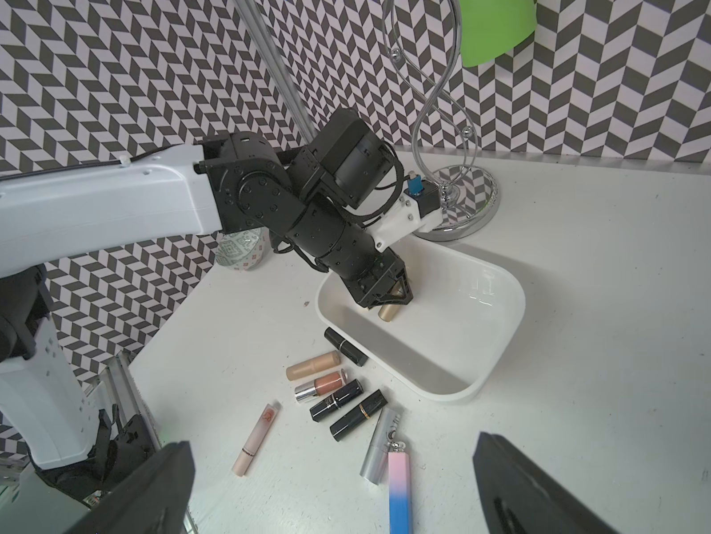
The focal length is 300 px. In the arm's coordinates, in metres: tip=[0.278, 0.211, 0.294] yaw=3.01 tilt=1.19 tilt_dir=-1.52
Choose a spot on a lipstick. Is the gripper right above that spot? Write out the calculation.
Lipstick: at (388, 314)
Spot straight below the gripper: (433, 513)
Error right in the image: about -0.010 m
Error up in the image: about 0.212 m
Image right, in the arm's axes = (cos(yaw), sin(yaw)) = (cos(3.01), sin(3.01)) = (-0.991, 0.131)
Image up, in the arm's axes = (-sin(yaw), cos(yaw)) = (-0.131, -0.991)
Move = error right * image right + error up * image up = -0.010 * (-0.991, 0.131) + 0.212 * (-0.131, -0.991) = (-0.018, -0.211) m
New position = tip + move = (0.278, 0.211) + (-0.018, -0.211) = (0.260, 0.000) m
Distance to move = sqrt((-0.018)^2 + (-0.211)^2) = 0.212 m
Lined up (within 0.02 m)? 0.212 >= 0.02, so no
